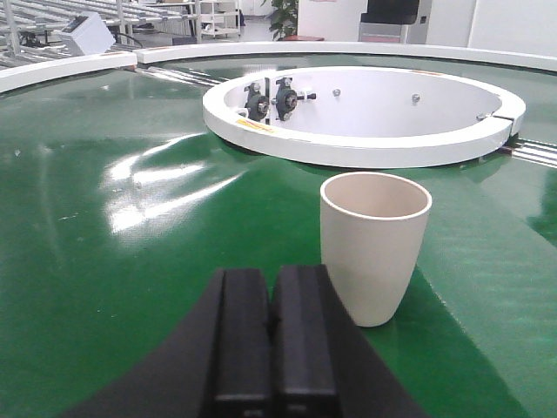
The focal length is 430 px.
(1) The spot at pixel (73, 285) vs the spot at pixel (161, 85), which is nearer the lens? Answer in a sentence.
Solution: Comparing the spot at pixel (73, 285) with the spot at pixel (161, 85), the nearer to the camera is the spot at pixel (73, 285).
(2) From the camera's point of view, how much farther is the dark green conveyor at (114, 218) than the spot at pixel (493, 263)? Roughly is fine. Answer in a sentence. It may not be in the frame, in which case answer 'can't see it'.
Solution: With the spot at pixel (493, 263) set to zero depth, the dark green conveyor at (114, 218) sits at 0.07 metres.
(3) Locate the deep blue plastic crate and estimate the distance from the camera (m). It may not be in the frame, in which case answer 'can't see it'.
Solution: can't see it
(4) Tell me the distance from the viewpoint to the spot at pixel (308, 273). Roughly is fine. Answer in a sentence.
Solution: In camera coordinates, the spot at pixel (308, 273) has a depth of 0.11 metres.
